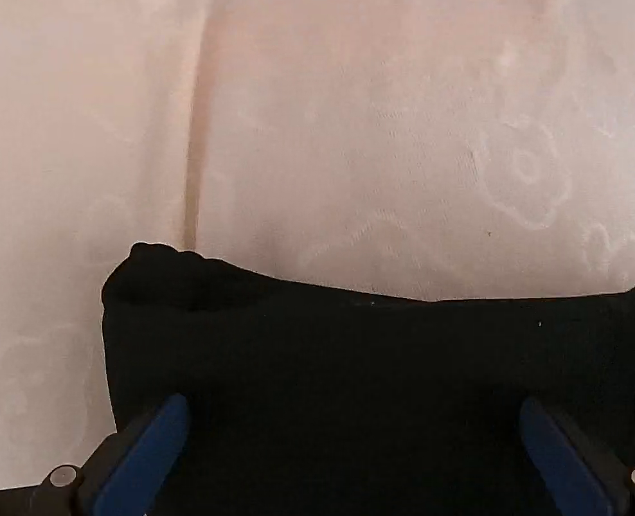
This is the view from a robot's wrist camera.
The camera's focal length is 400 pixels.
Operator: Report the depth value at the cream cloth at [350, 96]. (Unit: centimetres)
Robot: 17.7 cm
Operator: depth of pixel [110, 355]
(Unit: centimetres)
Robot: 13.1 cm
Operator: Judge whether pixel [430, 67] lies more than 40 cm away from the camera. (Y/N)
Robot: N
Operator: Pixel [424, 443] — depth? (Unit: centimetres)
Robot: 11.4 cm
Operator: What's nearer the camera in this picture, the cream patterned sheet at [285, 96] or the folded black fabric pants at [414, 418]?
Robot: the folded black fabric pants
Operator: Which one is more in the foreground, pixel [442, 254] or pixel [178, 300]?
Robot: pixel [178, 300]
